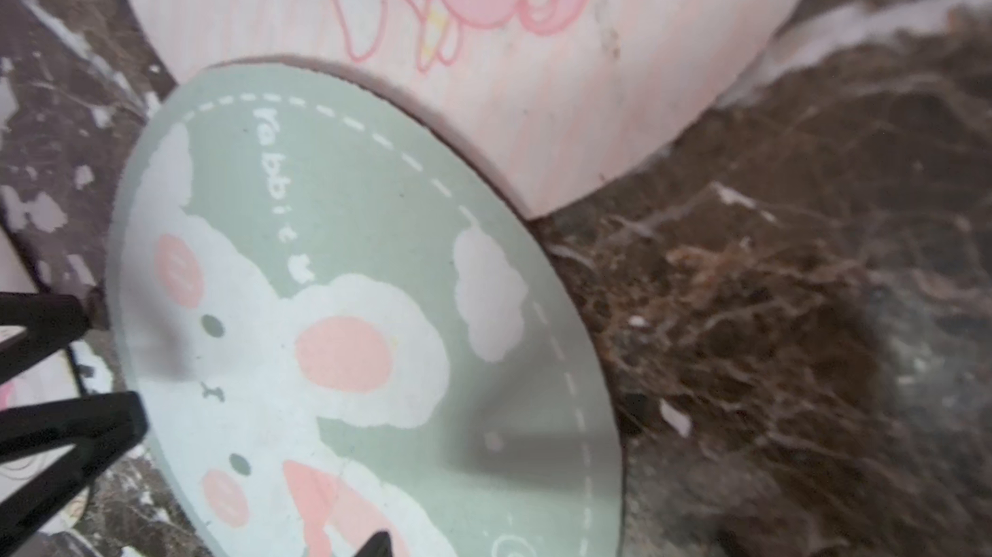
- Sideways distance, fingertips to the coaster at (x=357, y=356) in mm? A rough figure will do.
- left: 55 millimeters
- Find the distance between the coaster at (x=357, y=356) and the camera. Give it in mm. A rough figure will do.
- 122 millimeters
